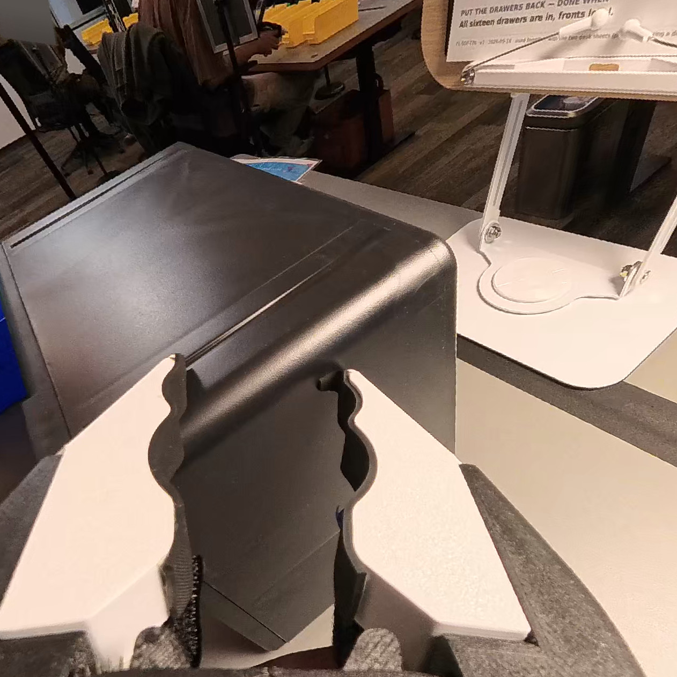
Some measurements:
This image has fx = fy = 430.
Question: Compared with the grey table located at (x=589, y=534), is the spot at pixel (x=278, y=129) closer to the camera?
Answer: Nope

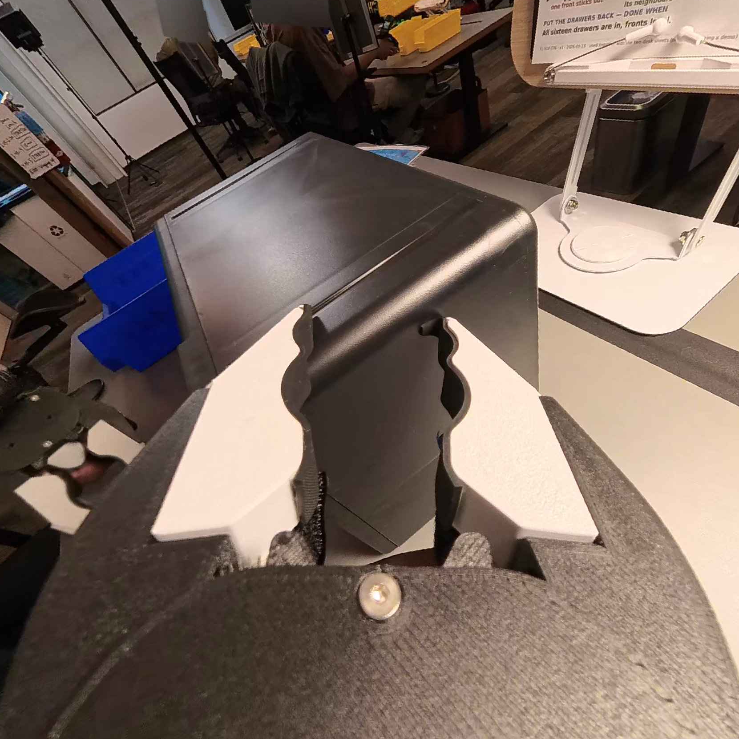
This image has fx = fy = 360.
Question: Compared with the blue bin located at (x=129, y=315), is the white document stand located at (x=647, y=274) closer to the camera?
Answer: Yep

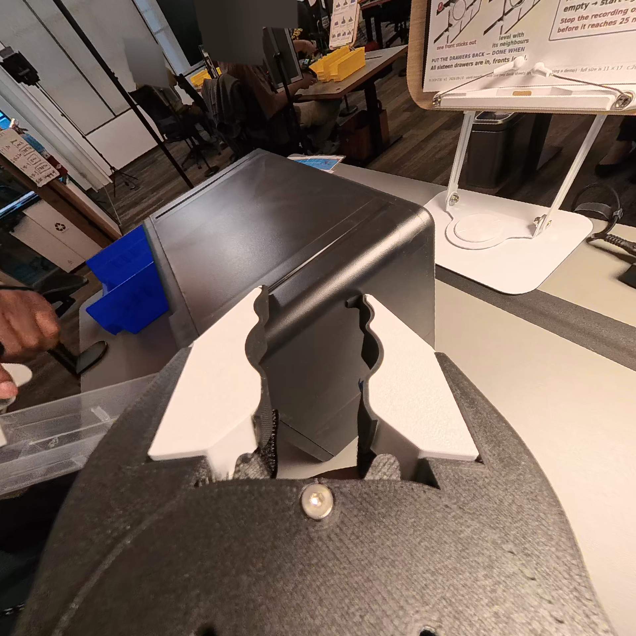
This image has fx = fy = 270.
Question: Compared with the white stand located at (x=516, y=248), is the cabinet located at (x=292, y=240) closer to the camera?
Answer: Yep

